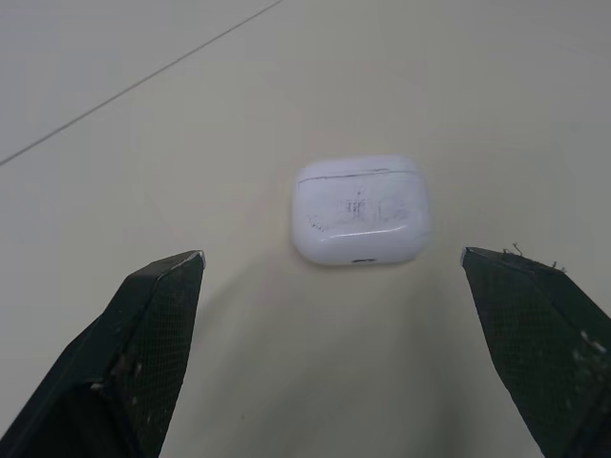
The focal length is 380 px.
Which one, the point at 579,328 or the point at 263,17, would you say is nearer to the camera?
the point at 579,328

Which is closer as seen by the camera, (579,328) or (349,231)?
(579,328)

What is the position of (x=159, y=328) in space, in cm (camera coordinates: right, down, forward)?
(-2.7, 1.8, 6.9)

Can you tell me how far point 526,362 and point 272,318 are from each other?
0.076m

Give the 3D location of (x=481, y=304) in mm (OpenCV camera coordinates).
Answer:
(43, 18, 91)

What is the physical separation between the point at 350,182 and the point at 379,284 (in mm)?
37

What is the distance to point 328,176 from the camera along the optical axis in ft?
0.439

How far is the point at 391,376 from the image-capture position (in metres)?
0.108

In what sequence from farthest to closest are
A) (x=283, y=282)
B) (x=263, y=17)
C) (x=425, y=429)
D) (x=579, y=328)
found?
(x=263, y=17), (x=283, y=282), (x=425, y=429), (x=579, y=328)

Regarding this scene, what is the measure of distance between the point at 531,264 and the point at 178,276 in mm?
75

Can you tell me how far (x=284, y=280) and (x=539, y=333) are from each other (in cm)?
8.3

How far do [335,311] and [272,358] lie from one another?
2.6cm

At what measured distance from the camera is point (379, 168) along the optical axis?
132 millimetres

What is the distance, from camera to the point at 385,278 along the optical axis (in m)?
0.131

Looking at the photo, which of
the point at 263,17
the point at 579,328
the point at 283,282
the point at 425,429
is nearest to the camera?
the point at 579,328

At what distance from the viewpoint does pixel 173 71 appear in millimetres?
221

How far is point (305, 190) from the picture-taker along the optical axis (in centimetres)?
13.3

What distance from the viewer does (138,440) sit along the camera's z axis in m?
0.061

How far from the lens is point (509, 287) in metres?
0.078

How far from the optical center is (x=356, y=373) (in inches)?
4.38

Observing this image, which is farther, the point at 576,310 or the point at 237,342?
the point at 237,342

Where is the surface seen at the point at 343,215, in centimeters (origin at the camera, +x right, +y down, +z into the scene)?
(1.2, -0.5, 12.5)

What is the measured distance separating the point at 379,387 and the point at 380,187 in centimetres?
6.4
